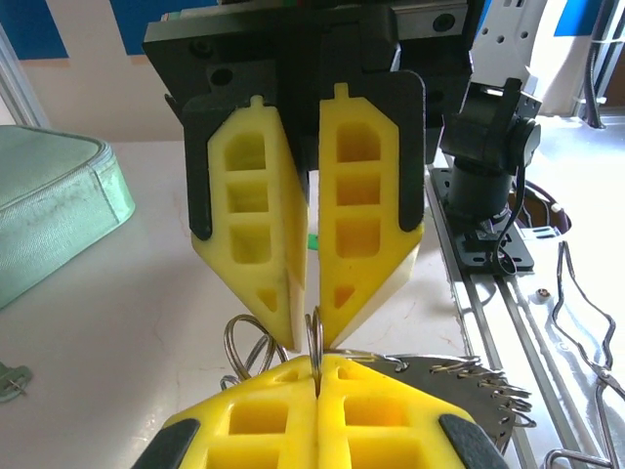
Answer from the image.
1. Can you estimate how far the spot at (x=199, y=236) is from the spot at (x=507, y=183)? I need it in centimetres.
37.3 centimetres
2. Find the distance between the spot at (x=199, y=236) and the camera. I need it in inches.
It's about 3.9 inches away.
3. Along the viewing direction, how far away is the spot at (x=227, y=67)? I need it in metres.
Looks like 0.108 metres.
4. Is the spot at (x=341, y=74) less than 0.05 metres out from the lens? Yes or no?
No
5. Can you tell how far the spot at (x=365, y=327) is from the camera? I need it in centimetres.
32.4 centimetres from the camera.
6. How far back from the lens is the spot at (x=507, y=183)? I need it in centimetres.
About 39.0 centimetres from the camera.
